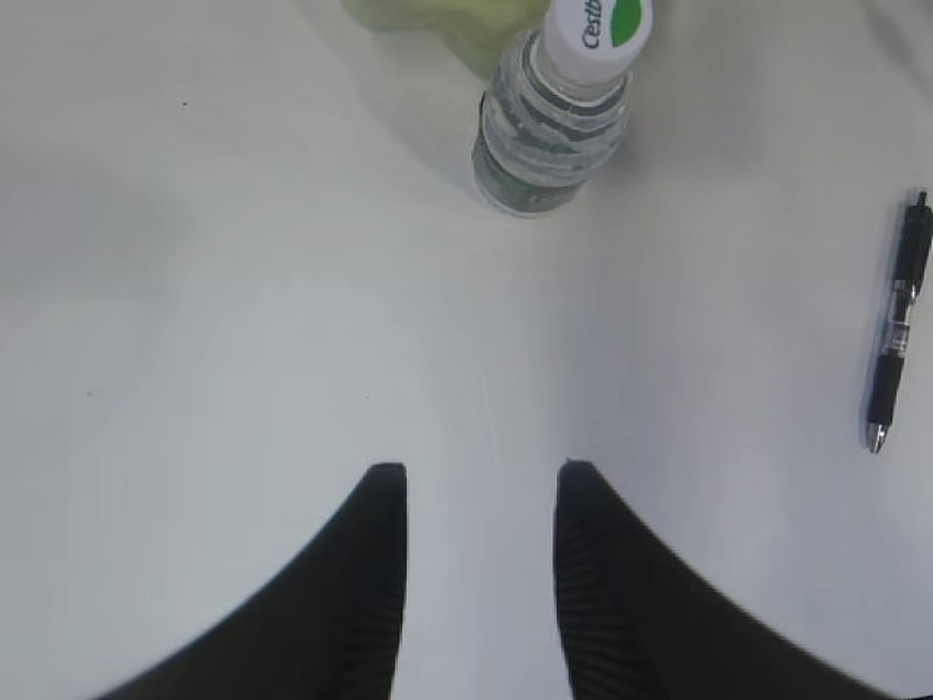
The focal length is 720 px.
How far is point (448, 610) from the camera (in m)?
0.39
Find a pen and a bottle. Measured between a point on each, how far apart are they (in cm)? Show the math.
Pen: pixel (897, 328), depth ≈ 40.2 cm
Bottle: pixel (560, 102), depth ≈ 25.5 cm
Offset across the image ≈ 22.1 cm
Depth offset = 40.2 − 25.5 = 14.7 cm
Distance = √(offset across the image² + depth offset²) = √(22.1² + 14.7²) = 26.5 cm
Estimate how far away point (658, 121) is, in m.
0.40
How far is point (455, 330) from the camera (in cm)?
39.2
